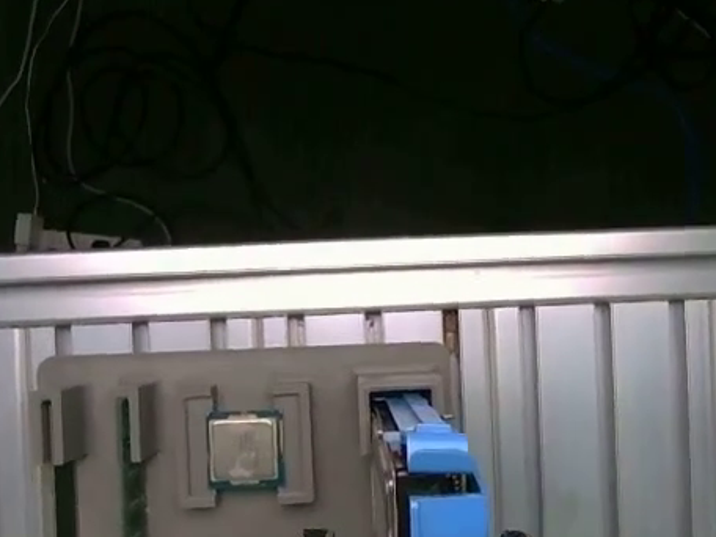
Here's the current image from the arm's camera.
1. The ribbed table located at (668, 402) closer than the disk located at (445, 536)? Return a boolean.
false
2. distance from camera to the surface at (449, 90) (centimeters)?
Roughly 117.5 cm from the viewpoint.
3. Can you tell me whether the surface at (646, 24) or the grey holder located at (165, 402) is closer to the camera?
The grey holder located at (165, 402), I think.
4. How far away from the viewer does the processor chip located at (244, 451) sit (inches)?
Depth: 11.6 in.
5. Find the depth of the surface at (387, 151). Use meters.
About 1.169 m.
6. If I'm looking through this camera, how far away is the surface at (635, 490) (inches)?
The surface at (635, 490) sits about 12.2 in away.
